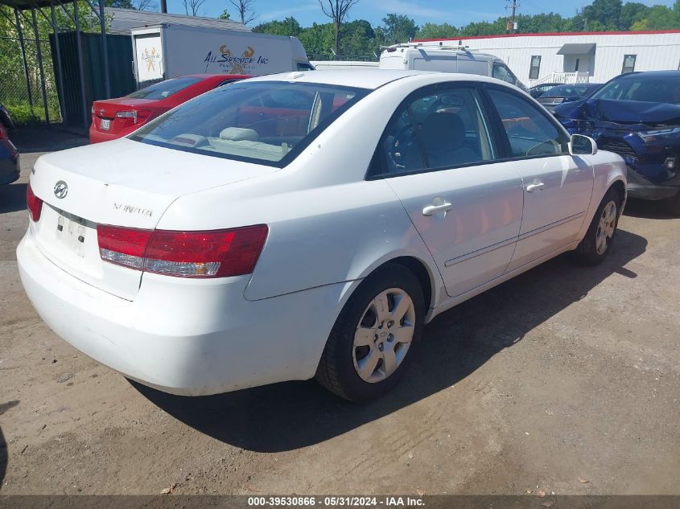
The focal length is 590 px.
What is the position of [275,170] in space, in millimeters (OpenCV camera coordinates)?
(-288, -379, 2643)

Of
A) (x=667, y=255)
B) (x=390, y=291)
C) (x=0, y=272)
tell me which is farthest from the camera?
(x=667, y=255)

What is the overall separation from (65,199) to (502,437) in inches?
93.4

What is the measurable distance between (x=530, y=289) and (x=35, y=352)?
365cm

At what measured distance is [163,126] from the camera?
3.51m

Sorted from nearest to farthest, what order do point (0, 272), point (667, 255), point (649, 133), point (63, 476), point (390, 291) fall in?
point (63, 476), point (390, 291), point (0, 272), point (667, 255), point (649, 133)

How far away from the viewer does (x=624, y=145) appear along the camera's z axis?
6973mm

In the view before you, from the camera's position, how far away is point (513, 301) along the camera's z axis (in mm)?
4582

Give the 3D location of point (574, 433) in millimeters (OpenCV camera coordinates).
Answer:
(1182, 902, 2977)

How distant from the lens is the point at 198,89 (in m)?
9.16

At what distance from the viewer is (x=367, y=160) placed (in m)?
2.90

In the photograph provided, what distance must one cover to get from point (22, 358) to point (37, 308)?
756 millimetres

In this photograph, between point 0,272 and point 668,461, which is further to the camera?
point 0,272

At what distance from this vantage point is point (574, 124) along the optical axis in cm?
761

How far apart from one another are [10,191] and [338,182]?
6.81 metres

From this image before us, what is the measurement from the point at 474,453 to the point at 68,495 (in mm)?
1801

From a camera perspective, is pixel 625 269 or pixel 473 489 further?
pixel 625 269

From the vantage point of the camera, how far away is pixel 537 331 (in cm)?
407

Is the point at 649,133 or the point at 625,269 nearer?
the point at 625,269

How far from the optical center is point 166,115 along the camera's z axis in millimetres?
3730

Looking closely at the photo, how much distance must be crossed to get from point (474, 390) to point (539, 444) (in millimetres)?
522

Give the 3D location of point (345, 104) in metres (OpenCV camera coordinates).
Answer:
(0.03, -0.78, 3.07)

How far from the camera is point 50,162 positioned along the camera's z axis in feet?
9.75
